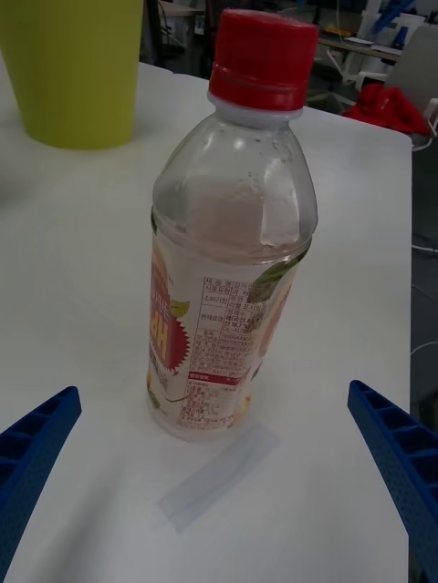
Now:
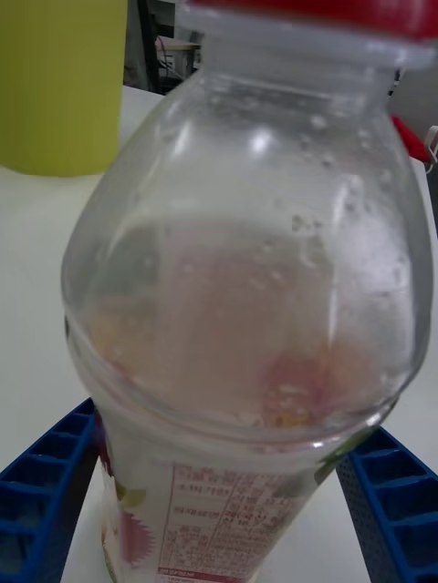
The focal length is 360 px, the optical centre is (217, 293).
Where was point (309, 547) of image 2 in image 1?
[285, 406]
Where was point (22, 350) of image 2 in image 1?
[77, 283]
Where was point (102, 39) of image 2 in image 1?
[123, 28]
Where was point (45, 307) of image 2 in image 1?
[89, 254]
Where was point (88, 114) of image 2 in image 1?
[109, 94]
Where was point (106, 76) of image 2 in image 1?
[125, 61]
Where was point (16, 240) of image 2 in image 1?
[58, 203]
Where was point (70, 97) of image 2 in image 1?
[95, 80]
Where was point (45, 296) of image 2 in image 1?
[88, 246]
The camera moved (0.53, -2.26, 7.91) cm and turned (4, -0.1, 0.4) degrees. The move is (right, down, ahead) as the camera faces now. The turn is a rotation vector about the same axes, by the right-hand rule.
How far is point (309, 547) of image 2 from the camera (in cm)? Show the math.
Match in image 1: (285, 406)
Lens distortion: small
With the camera's turn undone = (285, 406) rotated by (-4, 0.1, -0.4) degrees = (288, 434)
Disparity in y = 434 - 547 = -113 px
Pixels from centre = 434 - 293 = 141 px
Depth = (focal length × move down - pixels from centre × move ahead) / disparity = (360 × (-2.26) - 141 × 7.91) / (-113) = (-813.6 - 1115.31) / (-113) = -1928.91 / (-113) = 17.1 cm
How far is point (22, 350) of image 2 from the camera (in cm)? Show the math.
Match in image 1: (77, 283)
Lens distortion: small
With the camera's turn undone = (77, 283) rotated by (-4, 0.1, -0.4) degrees = (78, 309)
Disparity in x = 78 - 22 = 56 px
Pixels from centre = 78 - 217 = -139 px
Depth = (focal length × move right - pixels from centre × move ahead) / disparity = (360 × 0.53 - (-139) × 7.91) / 56 = (190.8 - (-1099.49)) / 56 = 1290.29 / 56 = 23.0 cm
